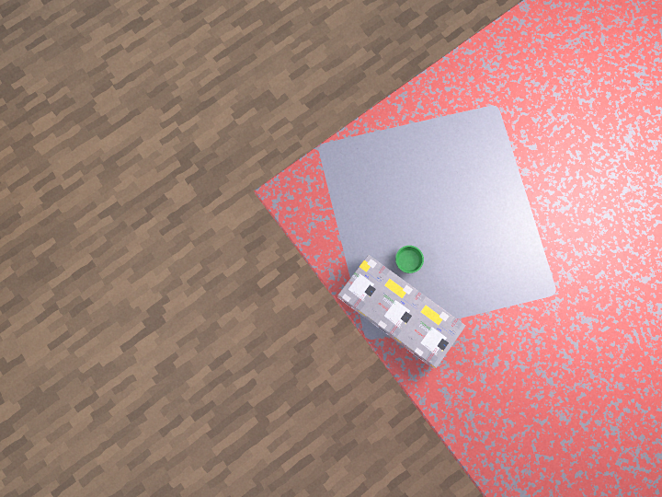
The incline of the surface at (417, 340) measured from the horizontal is 0°.
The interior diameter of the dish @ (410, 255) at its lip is 47 mm.
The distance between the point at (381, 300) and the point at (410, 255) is 115 mm.
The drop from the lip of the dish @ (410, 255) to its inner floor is 12 mm.
